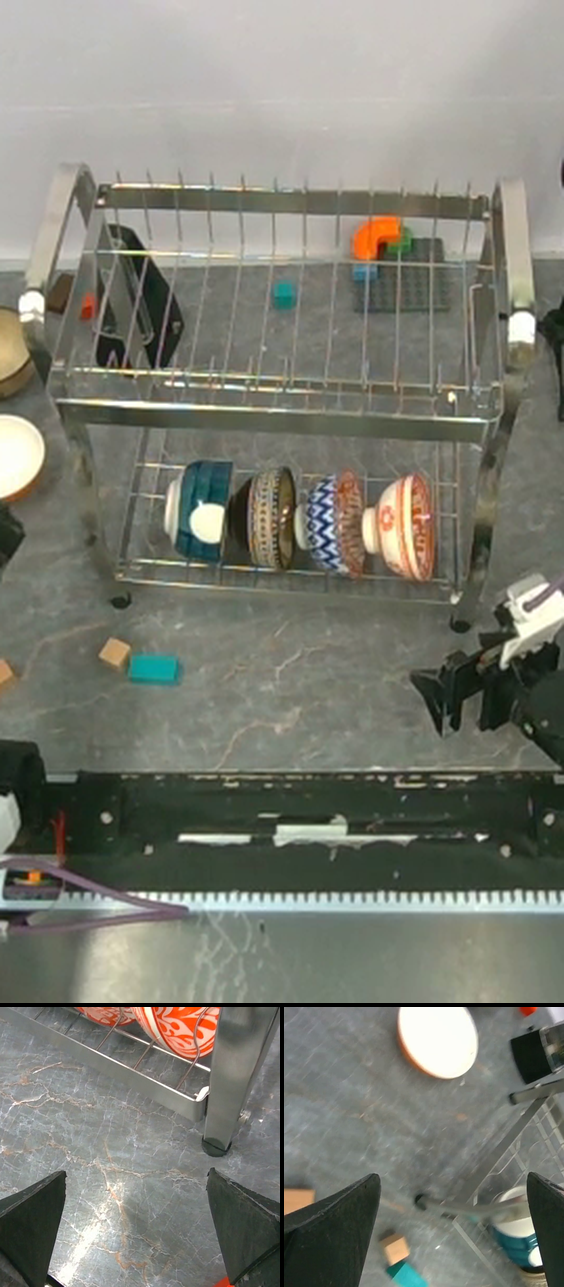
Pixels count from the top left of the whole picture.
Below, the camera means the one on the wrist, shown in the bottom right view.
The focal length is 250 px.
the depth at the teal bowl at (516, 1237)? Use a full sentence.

Looking through the camera, the teal bowl at (516, 1237) is about 30.5cm away.

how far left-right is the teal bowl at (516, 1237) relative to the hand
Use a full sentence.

I need to move sideways to line up with the teal bowl at (516, 1237), and the move is 7.6cm right.

